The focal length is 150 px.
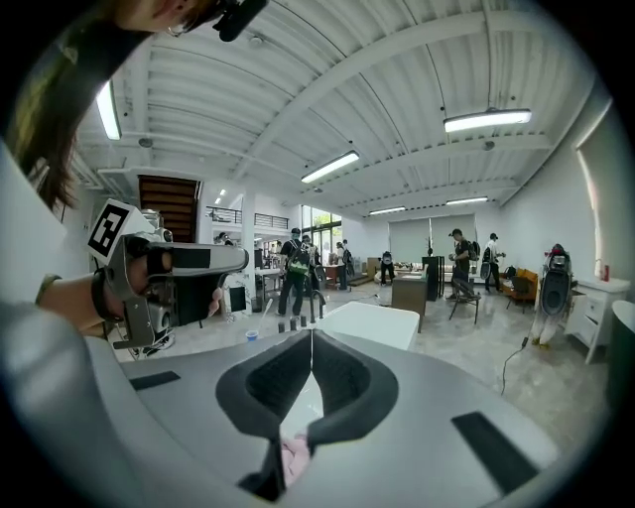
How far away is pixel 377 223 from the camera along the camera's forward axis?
5.052m

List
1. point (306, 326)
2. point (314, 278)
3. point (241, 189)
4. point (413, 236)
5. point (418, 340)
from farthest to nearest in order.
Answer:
point (413, 236), point (314, 278), point (241, 189), point (418, 340), point (306, 326)

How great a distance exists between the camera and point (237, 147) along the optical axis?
190.6 cm

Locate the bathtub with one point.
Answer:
(371, 323)

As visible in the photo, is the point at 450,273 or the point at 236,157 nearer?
the point at 236,157

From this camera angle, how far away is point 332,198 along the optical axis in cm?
435.1

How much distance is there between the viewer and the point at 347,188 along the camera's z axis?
3615 mm

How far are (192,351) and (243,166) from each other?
2.842 metres

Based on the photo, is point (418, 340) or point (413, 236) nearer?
point (418, 340)

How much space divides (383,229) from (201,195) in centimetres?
536.9

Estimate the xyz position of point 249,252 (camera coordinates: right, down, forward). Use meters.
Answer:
(-1.302, -0.088, 2.895)

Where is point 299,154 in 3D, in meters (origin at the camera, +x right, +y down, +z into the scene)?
(-0.250, -1.762, 2.265)

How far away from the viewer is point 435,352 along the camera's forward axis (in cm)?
118.2

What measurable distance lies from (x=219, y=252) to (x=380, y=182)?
3909 mm

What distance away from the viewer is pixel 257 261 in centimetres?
330.9

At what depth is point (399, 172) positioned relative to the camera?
2.662m

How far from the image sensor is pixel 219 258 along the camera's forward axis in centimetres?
14.2

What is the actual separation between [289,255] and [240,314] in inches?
52.93
